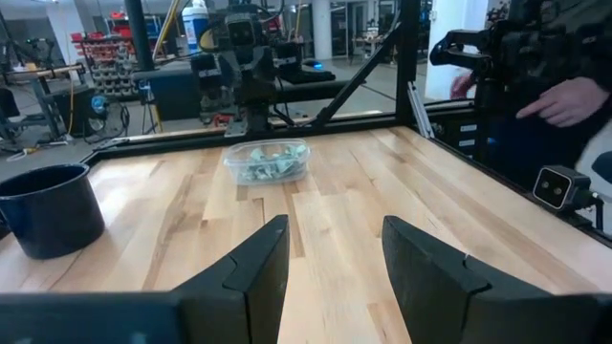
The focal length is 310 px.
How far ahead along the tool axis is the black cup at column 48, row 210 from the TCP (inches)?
9.0 inches

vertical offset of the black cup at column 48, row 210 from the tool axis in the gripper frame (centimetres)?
10.8 centimetres down

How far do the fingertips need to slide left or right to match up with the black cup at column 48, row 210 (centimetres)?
31.9 centimetres left

